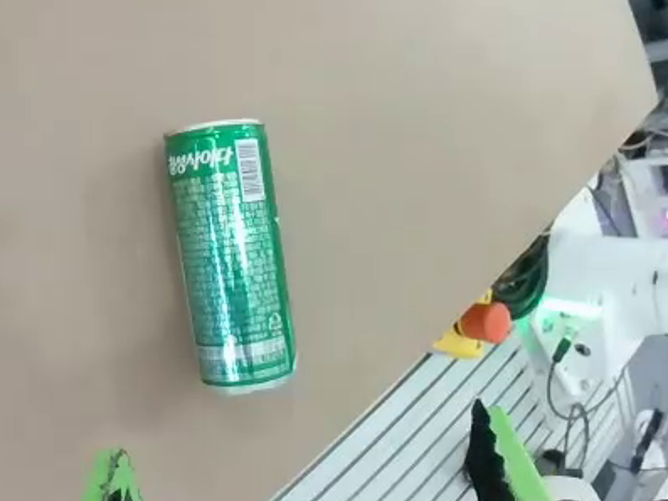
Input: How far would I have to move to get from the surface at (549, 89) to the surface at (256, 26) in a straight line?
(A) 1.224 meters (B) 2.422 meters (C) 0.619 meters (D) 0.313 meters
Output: D
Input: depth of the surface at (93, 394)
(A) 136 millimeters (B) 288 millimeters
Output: B
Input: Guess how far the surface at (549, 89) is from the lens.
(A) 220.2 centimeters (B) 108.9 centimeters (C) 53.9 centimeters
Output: C
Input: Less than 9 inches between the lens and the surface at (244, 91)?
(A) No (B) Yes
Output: A
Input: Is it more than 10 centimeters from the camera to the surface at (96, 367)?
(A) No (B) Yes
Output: B
